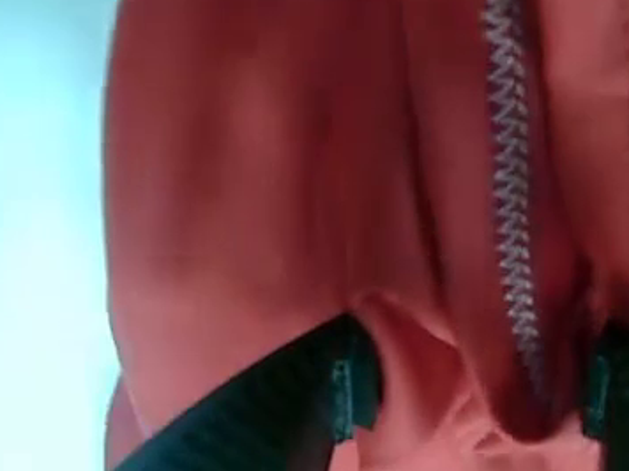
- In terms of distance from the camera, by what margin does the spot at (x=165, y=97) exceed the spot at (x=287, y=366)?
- My estimate is 21 mm.
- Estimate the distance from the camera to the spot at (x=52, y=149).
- Roughly 149 mm.
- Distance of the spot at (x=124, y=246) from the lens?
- Estimated at 148 mm.
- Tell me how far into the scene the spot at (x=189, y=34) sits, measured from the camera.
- 135 mm, roughly.
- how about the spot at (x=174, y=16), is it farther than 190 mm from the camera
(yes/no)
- No.
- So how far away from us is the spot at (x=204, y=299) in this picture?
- Roughly 149 mm.
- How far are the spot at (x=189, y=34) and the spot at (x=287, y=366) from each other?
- About 58 mm, straight-line.
